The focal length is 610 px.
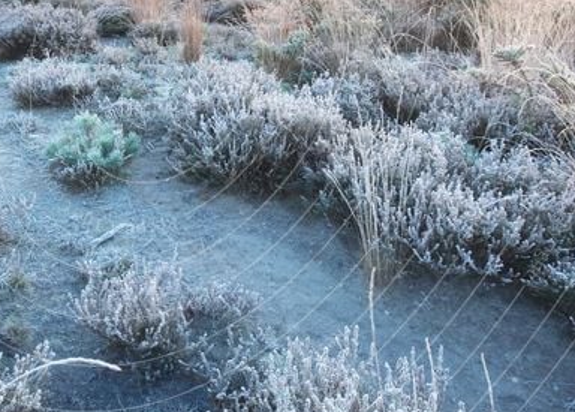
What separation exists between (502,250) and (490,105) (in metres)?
1.82

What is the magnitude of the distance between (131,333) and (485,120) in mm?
3209

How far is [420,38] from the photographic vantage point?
24.1 feet

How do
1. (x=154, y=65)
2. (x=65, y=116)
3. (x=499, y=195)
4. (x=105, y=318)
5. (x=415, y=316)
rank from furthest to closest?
(x=154, y=65)
(x=65, y=116)
(x=499, y=195)
(x=415, y=316)
(x=105, y=318)

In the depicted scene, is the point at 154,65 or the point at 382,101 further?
the point at 154,65

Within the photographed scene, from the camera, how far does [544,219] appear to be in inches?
134

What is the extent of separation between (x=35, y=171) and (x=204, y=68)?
186cm

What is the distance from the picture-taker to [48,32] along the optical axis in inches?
264

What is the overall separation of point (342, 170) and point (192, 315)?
1.23 m

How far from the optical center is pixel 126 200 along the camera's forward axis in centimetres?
368

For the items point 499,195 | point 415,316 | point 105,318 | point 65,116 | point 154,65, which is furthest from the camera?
point 154,65

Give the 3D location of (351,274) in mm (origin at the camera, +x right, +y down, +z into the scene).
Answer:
(295, 329, 3204)

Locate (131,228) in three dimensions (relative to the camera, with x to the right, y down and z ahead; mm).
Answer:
(-885, 134, 3388)

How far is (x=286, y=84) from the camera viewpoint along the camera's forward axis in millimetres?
5770

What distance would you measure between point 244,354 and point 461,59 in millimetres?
4588

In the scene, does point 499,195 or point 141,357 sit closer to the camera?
point 141,357

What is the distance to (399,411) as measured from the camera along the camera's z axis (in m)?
2.03

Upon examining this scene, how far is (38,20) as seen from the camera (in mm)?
6817

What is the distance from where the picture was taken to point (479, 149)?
4482 millimetres

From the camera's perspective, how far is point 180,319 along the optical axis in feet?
8.30

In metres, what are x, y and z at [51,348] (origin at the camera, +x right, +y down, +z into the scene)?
(-0.97, 0.59, 2.48)

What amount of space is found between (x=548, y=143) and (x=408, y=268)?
5.76 feet
